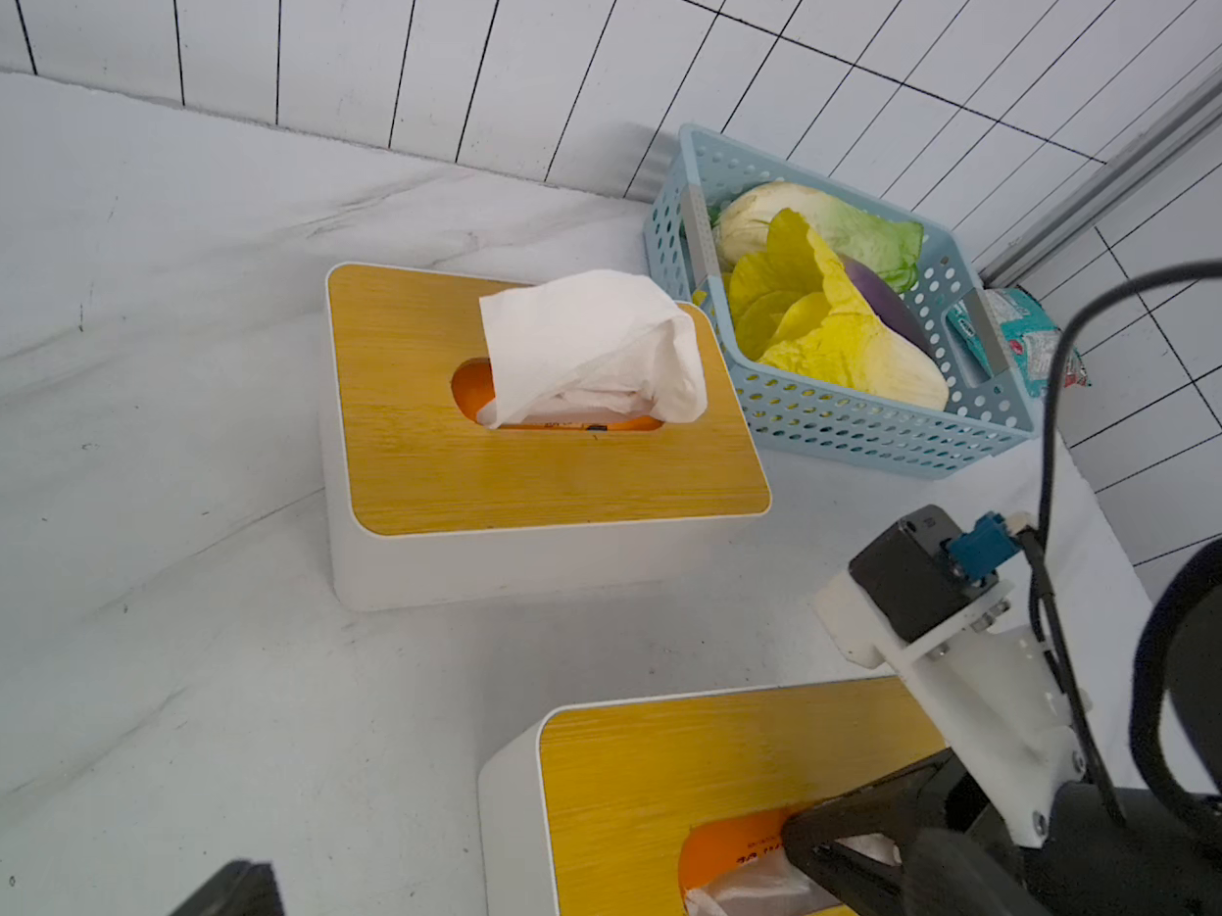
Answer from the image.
### To group a napkin with the light blue basket located at x=808, y=417, which side of the photo, right or left, should it be placed on?
right

### Suppose a robot must pull the light blue basket located at x=808, y=417, not push it, so it ends up further off-centre in the image. Which side of the light blue basket located at x=808, y=417 should the gripper hold, right or left?
right

